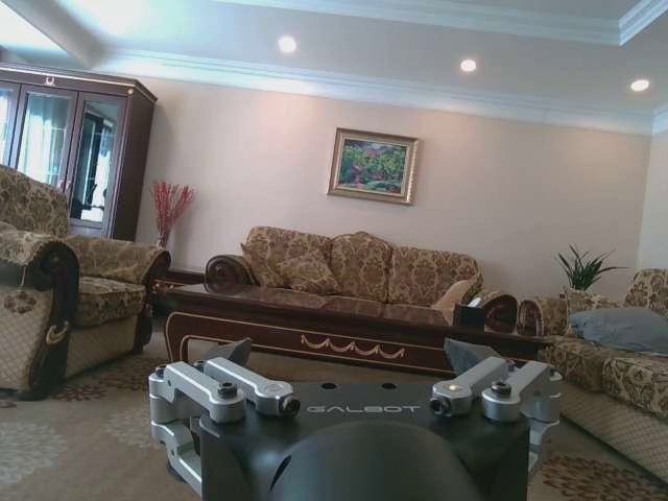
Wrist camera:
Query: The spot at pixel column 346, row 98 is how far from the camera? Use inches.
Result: approx. 154.6 in
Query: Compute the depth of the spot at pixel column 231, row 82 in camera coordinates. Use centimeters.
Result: approx. 395.5 cm
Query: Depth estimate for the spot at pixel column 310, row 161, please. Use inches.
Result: approx. 154.4 in
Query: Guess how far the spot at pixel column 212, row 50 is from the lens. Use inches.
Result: approx. 148.6 in
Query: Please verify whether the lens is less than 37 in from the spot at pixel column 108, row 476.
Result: no
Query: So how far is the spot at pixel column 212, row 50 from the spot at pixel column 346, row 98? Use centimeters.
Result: approx. 131.5 cm
